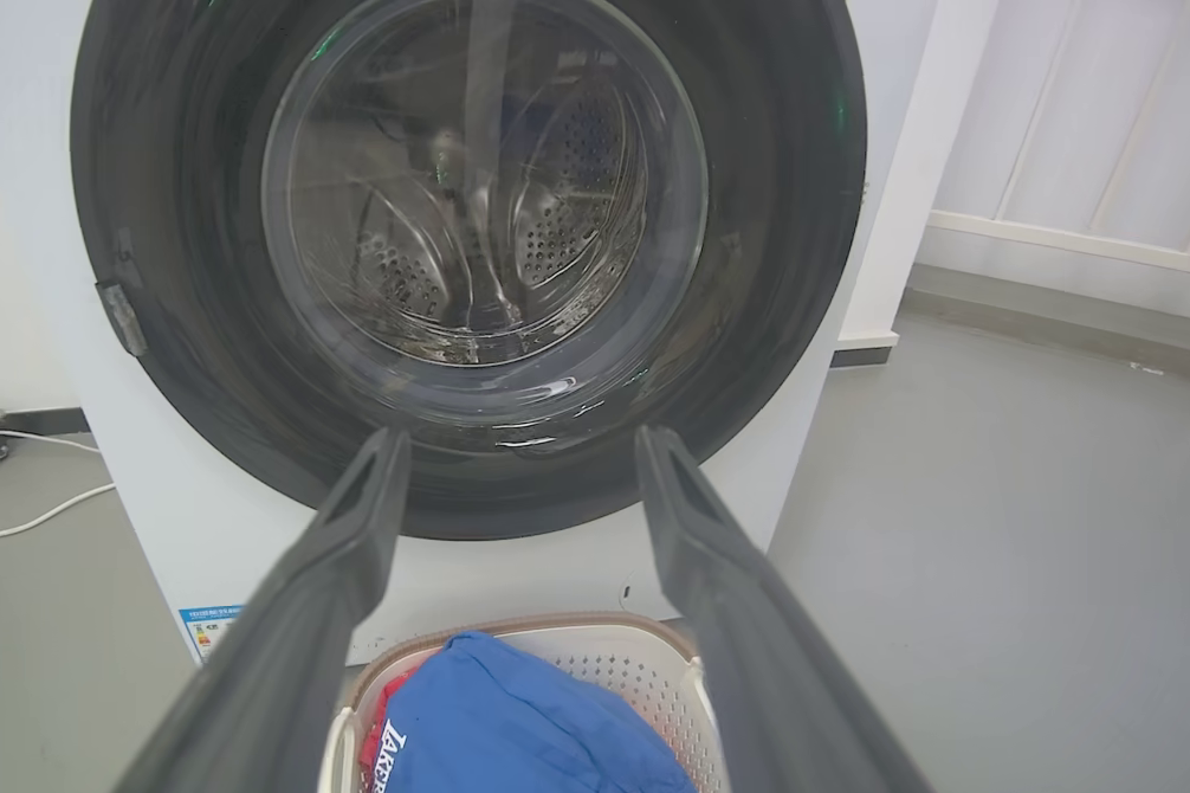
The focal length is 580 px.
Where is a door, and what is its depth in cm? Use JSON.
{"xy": [168, 178], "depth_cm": 33.7}
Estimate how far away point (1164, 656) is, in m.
0.661
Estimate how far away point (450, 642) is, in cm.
49.6
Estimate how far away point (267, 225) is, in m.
0.389
